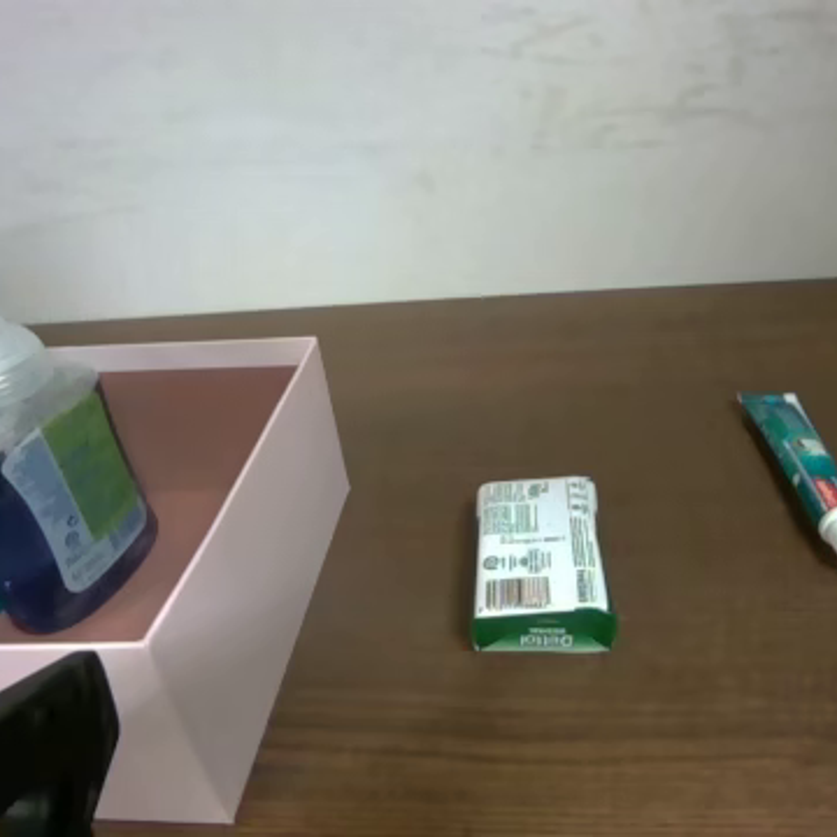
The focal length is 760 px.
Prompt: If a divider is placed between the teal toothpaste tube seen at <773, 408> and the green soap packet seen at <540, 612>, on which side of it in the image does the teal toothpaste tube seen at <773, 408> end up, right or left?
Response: right

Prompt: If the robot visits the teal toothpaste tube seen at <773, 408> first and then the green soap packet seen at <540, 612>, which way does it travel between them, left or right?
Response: left

